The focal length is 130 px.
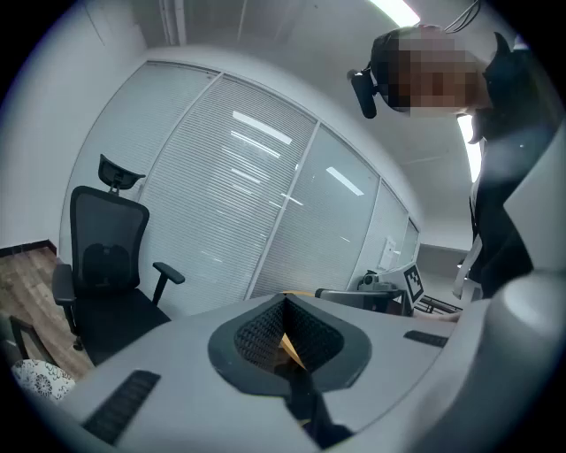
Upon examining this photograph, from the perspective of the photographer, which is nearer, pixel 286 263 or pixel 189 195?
pixel 189 195

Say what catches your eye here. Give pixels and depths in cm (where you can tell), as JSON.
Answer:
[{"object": "ceiling light strip", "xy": [395, 11]}, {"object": "blinds", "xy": [265, 142], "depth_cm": 101.7}]

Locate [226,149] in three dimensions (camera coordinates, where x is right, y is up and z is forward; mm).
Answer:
(-449, 631, 926)

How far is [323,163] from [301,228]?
68.7 cm

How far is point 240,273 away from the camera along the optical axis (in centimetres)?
103.5

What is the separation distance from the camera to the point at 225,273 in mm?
997

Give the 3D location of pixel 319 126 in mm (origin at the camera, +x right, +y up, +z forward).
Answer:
(378, 1067, 1169)

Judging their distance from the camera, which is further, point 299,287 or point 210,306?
point 299,287

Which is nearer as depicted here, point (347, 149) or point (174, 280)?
point (174, 280)

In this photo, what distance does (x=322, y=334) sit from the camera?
0.211 feet

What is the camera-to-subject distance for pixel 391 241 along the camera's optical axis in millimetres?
1630

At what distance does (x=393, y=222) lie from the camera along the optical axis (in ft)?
5.345

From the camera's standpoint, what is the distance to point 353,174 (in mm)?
1335

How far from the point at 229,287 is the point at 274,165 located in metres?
1.086

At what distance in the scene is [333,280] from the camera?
133.0cm

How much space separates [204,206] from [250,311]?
3.400ft

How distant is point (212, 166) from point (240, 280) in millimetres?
931

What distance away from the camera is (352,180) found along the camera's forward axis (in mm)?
1334
